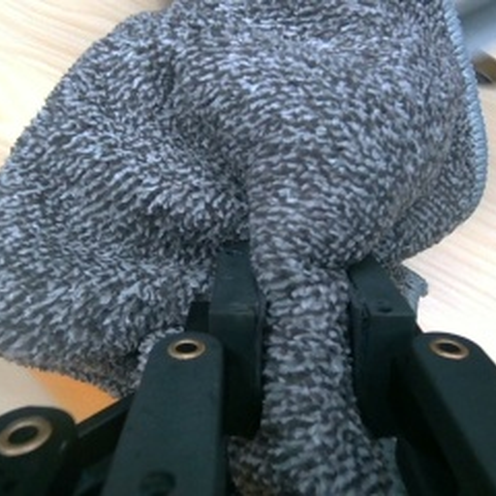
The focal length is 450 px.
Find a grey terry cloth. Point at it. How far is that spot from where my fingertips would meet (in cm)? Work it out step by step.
Where the fingertips would meet: pixel (288, 274), depth ≈ 11.2 cm
Grey terry cloth: pixel (267, 122), depth ≈ 8.7 cm
Ahead = object depth - fingertip depth = 8.7 - 11.2 = -2.5 cm
Right of the fingertips ≈ -0.6 cm
Down from the fingertips ≈ -3.1 cm
Distance = √(ahead² + right² + down²) = √((-2.5)² + (-0.6)² + (-3.1)²) = 4.0 cm
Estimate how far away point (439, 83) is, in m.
0.094
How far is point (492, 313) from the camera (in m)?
0.257
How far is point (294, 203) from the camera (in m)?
0.084
